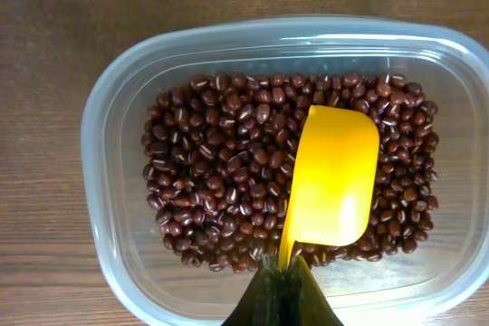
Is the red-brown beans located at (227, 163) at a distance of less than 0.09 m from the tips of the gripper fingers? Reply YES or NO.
YES.

